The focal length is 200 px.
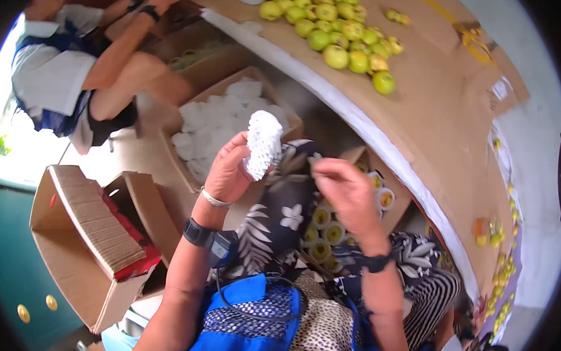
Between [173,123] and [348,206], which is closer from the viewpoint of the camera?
[348,206]

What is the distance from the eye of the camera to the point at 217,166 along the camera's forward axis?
0.264 metres

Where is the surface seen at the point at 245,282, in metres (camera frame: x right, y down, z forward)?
(-0.055, 0.175, 0.285)

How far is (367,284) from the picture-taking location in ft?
0.913

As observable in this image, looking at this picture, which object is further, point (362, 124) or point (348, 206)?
point (362, 124)

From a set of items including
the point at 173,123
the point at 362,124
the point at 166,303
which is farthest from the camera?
the point at 173,123

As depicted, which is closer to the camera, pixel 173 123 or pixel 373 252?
pixel 373 252

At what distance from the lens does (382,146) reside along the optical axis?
17.02 inches

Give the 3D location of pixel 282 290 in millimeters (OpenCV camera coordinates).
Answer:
(4, 173, 262)

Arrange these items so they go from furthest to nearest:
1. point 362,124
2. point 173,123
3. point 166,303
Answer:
point 173,123, point 362,124, point 166,303

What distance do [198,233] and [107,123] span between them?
0.591 metres

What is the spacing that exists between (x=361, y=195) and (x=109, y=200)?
72.0cm

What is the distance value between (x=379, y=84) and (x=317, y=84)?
0.170 m

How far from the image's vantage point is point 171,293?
0.248 m

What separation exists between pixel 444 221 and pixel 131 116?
1.083 m

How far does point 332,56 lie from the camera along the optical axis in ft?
1.318

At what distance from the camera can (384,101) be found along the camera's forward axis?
1.437 ft

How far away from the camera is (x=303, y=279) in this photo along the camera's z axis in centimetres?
37.7

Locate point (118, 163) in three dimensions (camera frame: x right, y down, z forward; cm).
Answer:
(-78.1, -6.2, 71.7)

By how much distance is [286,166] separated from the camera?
34.8 centimetres

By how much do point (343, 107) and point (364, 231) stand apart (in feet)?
1.017

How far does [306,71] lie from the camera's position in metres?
0.437

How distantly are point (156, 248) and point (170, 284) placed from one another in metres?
0.272
